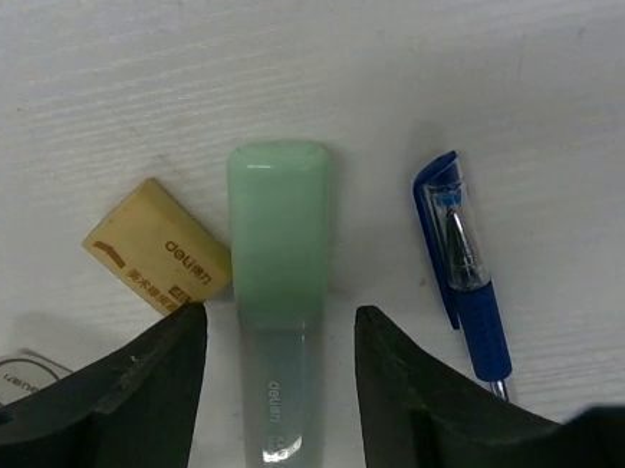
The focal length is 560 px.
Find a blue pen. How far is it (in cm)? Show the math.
Position in the image: (466, 277)
Edges: (438, 287), (488, 273)
Size in the image = √((488 - 438)² + (287 - 273)²) = 52 px
True size ≈ 1.3 cm
Distance = focal length × true size / size in the image = 560 × 1.3 / 52 = 14.0 cm
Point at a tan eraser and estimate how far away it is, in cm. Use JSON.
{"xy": [157, 264], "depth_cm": 14.0}
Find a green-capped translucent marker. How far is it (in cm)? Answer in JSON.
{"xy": [276, 241], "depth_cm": 13.5}
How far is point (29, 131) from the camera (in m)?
0.139
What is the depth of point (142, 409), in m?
0.090
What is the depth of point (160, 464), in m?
0.103
